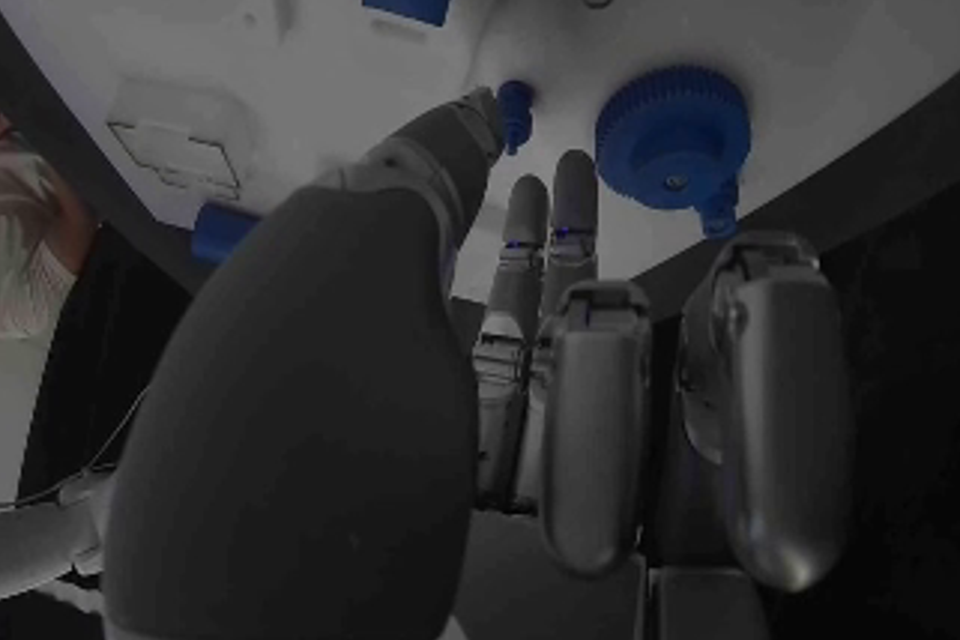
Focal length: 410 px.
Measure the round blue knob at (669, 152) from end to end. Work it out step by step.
Physical size ≈ 4.9 cm
Opposite edges: (659, 210), (686, 63)
Size in pixels = √((686 − 659)² + (210 − 63)²) = 149 px
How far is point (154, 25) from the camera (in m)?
0.131
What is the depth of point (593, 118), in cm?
14.4
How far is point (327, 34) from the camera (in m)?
0.122
